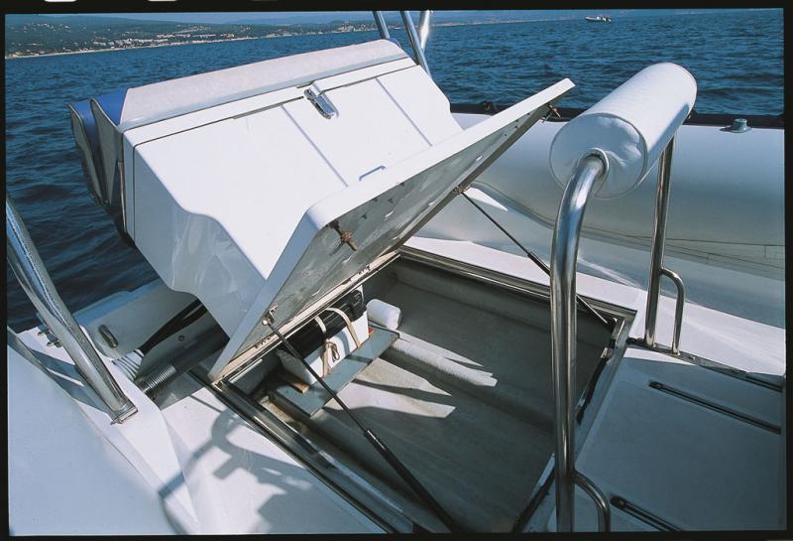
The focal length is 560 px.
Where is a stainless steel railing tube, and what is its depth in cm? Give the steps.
Position in the image: (568, 330)
Opposite edges: (559, 529), (586, 157)
Size in the image = sqrt((586 - 559)^2 + (529 - 157)^2) = 373 px
Physical size ≈ 75.0 cm
Distance = focal length * physical size / size in the image = 560 * 75.0 / 373 = 112.6 cm
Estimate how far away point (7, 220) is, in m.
1.56
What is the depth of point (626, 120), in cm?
114.7
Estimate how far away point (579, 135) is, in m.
1.18
